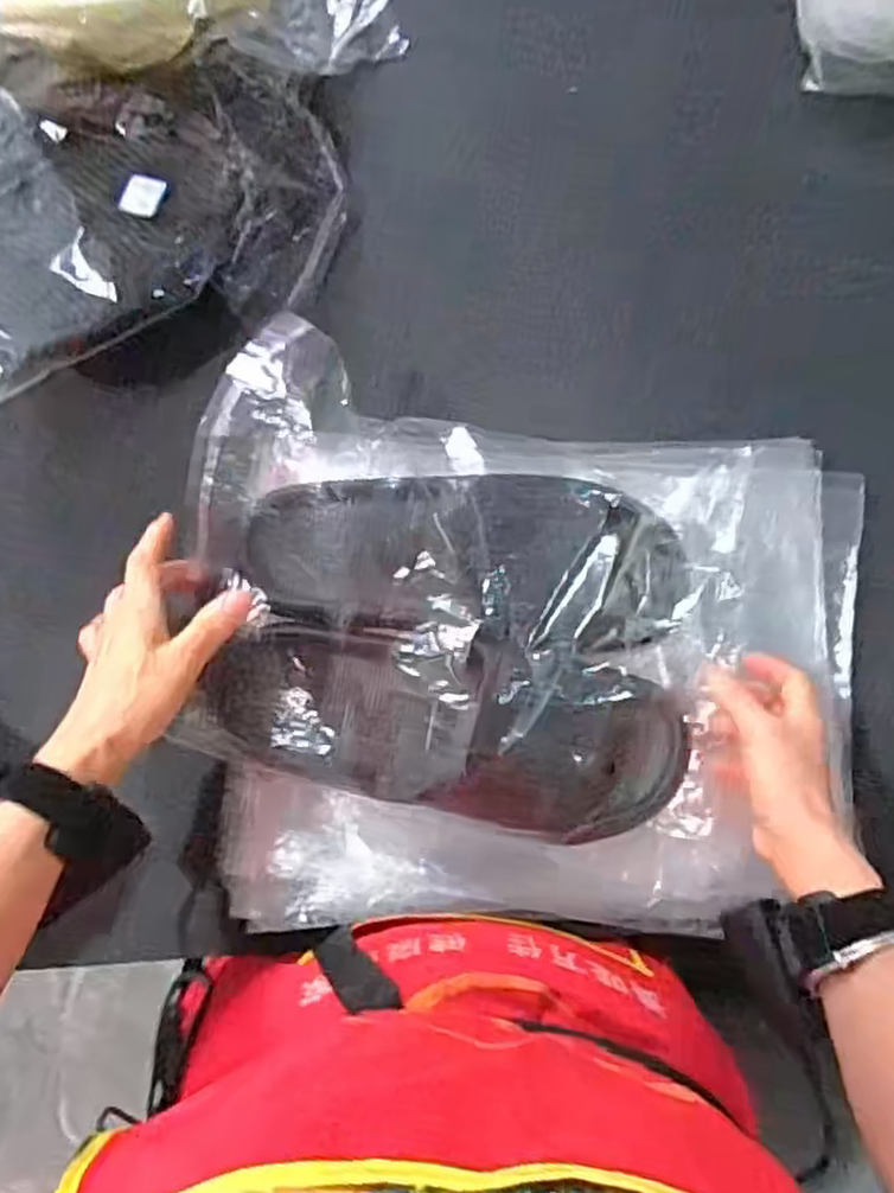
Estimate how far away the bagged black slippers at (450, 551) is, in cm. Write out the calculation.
Opposite edges: (194, 445), (736, 599)
Real span ≈ 33.5 cm
Span in pixels = sqrt((736 - 194)^2 + (599 - 445)^2) = 563 px
Focal length ≈ 800 px
Depth = focal length * real span / span in pixels = 800 * 33.5 / 563 = 47.6 cm
